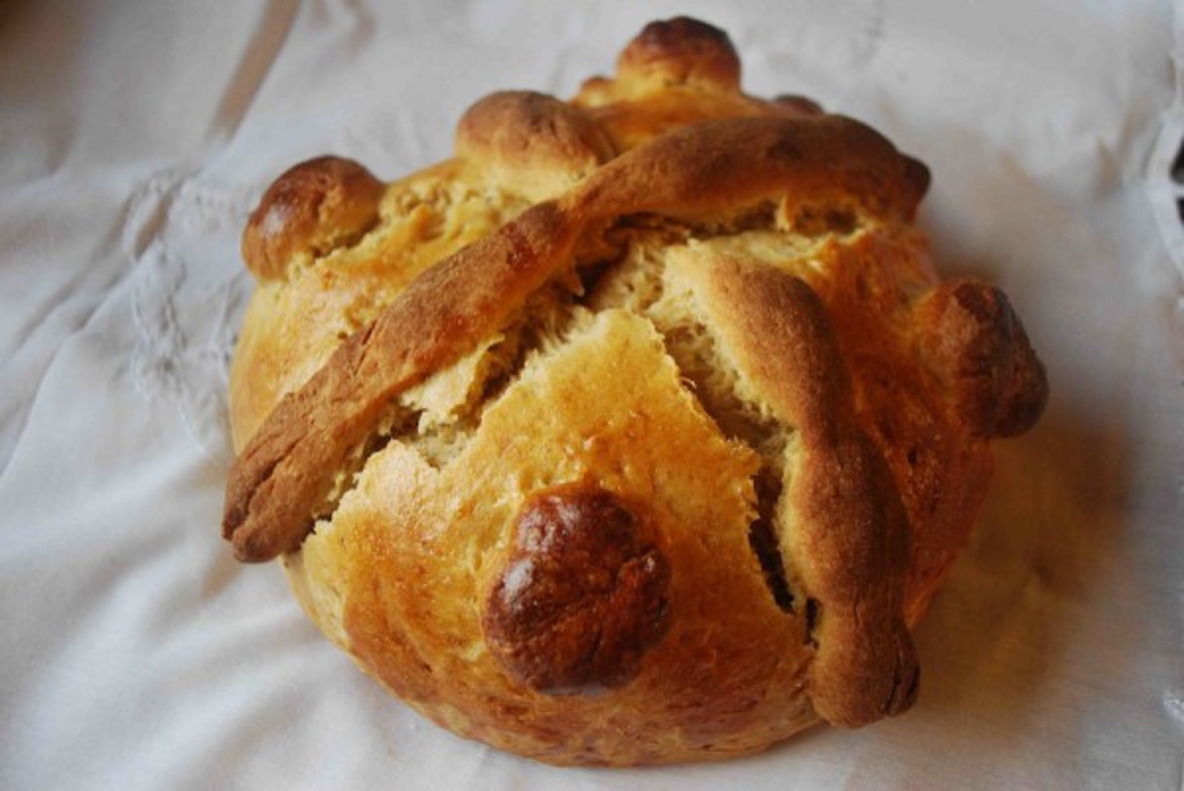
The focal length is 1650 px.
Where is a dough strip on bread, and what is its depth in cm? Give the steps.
Pixel: (514, 277)
Edges: (229, 478), (833, 117)
Apparent size = √((833 - 229)² + (478 - 117)²) = 704 px
True size ≈ 18.0 cm
Depth = focal length · true size / apparent size = 1650 · 18.0 / 704 = 42.2 cm
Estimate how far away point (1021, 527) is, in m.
0.49
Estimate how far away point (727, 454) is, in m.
0.40
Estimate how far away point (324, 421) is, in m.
0.41
